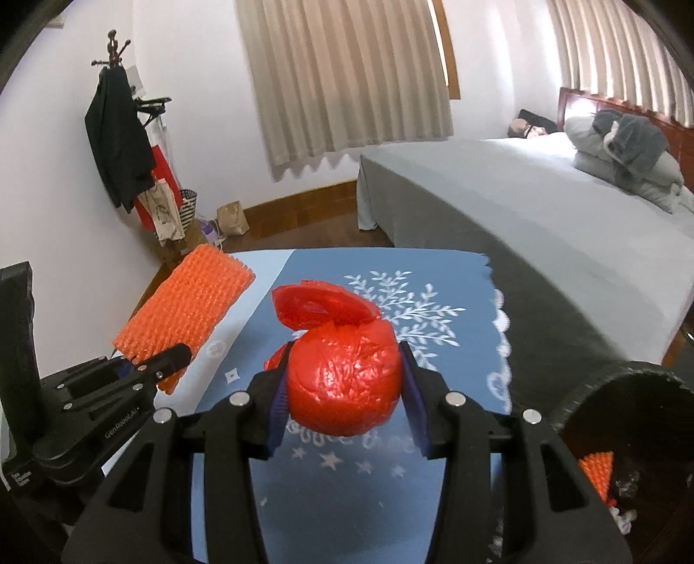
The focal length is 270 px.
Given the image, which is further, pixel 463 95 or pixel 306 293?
pixel 463 95

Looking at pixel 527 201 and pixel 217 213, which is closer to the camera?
pixel 527 201

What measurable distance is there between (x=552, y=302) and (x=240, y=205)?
6.879 feet

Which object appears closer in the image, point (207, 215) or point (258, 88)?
point (258, 88)

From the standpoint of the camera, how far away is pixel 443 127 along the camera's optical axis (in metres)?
1.848

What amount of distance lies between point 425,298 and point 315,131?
186.0cm

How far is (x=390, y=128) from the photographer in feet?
5.972

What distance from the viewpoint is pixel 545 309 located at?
419mm

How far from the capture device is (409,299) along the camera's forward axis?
33.3 cm

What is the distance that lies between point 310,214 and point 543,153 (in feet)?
5.892

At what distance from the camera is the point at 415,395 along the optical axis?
0.266 feet

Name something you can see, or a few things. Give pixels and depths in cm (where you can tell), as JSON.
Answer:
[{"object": "knotted red plastic bag", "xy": [343, 386], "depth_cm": 9.0}, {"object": "coat rack", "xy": [112, 51]}, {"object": "bed", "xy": [521, 191], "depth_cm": 68.3}, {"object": "blue cloth", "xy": [391, 477], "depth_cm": 17.0}, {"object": "dark round bin", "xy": [625, 391]}]

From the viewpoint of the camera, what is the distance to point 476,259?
0.375 meters

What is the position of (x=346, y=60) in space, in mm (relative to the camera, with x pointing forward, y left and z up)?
(1446, 17, 1659)

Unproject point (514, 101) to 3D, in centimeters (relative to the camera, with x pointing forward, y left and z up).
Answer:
(185.0, -171.4, 190.0)

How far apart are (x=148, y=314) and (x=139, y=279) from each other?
1.541 metres

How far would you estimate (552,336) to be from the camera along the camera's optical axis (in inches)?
15.86

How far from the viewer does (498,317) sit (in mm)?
290
